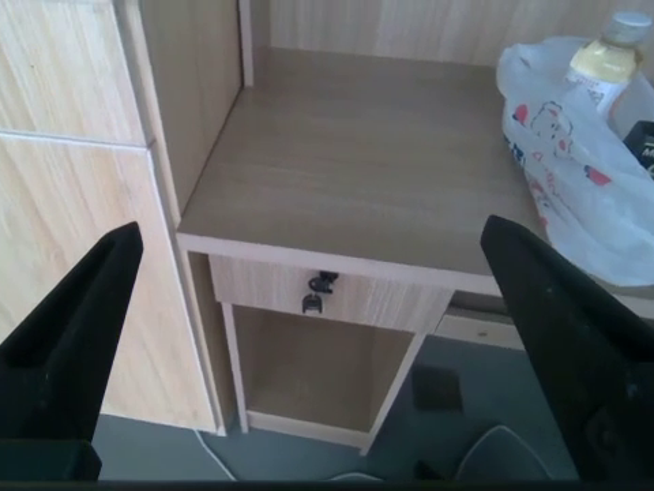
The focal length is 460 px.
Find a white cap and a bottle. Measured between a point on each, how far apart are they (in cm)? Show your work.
White cap: pixel (627, 29), depth ≈ 45.8 cm
Bottle: pixel (605, 62), depth ≈ 47.8 cm
Gap in the image plane ≈ 2.5 cm
Depth gap = 47.8 - 45.8 = 2.0 cm
Total distance = √(gap in the image plane² + depth gap²) = √(2.5² + 2.0²) = 3.2 cm
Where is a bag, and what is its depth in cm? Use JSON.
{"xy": [620, 220], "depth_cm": 41.2}
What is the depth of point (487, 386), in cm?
107.6
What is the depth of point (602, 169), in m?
0.411
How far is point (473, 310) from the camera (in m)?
0.537
